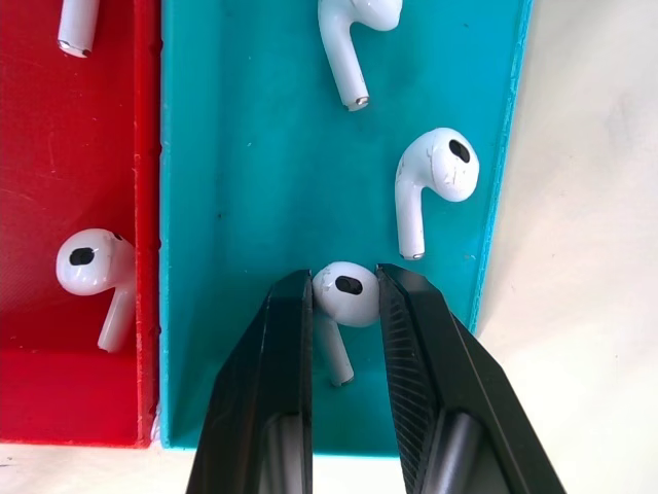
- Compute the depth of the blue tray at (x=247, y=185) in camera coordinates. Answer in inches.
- It's roughly 4.0 inches from the lens.
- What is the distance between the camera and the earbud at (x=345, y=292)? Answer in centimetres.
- I'd say 8.9 centimetres.
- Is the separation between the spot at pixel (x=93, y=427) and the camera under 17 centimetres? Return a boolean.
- True
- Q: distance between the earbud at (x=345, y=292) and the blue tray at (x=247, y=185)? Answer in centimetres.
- Somewhere around 3.6 centimetres.
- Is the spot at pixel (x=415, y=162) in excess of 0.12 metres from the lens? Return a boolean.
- False
